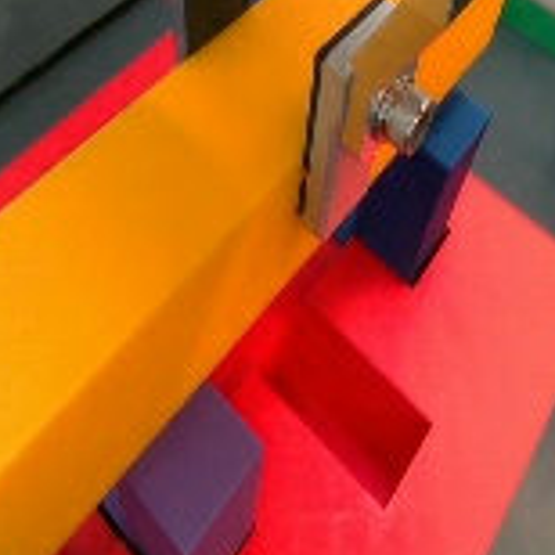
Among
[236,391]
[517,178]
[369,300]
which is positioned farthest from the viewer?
[517,178]

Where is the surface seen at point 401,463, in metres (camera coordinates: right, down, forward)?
(0.052, 0.059, 0.245)

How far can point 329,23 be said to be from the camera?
0.15 meters

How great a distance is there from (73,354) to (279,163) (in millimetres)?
54

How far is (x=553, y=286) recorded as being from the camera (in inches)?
10.01

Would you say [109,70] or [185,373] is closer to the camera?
[185,373]

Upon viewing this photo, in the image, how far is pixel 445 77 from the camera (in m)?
0.18

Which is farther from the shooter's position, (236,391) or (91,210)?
(236,391)

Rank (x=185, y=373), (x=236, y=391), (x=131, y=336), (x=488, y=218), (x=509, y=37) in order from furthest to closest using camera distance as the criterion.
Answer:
1. (x=509, y=37)
2. (x=488, y=218)
3. (x=236, y=391)
4. (x=185, y=373)
5. (x=131, y=336)

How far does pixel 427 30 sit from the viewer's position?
0.11 meters

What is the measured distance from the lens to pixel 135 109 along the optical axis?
128 mm

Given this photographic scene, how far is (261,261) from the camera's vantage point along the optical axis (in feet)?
0.44

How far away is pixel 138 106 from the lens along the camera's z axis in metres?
0.13

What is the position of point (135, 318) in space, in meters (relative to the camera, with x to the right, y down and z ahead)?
(-0.026, 0.006, 0.103)

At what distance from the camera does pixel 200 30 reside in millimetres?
138

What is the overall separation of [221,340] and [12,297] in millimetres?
50

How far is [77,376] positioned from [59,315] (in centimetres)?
1.1

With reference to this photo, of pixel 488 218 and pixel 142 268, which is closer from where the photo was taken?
pixel 142 268

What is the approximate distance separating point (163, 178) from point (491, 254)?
0.603 ft

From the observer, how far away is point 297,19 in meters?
0.15

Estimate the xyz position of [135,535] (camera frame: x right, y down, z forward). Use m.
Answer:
(-0.044, 0.060, 0.174)

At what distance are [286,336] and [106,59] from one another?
0.703 ft

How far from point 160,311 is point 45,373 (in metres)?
0.02
